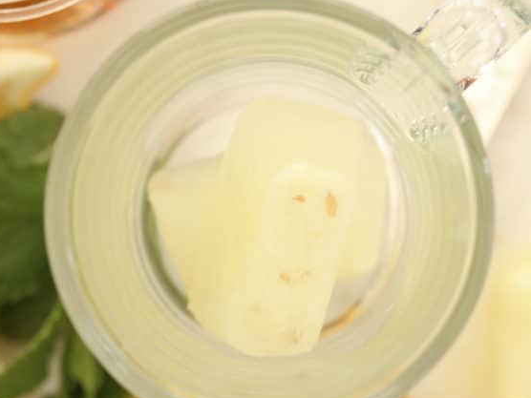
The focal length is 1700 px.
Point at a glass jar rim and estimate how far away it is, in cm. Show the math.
Location: (68, 178)
Edge pixels: (49, 178), (488, 246)
Apparent size = √((488 − 49)² + (246 − 178)²) = 444 px
True size ≈ 8.2 cm
Depth = focal length × true size / apparent size = 1700 × 8.2 / 444 = 31.4 cm
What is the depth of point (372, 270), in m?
0.33
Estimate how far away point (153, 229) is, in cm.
32.9
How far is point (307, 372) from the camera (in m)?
0.32
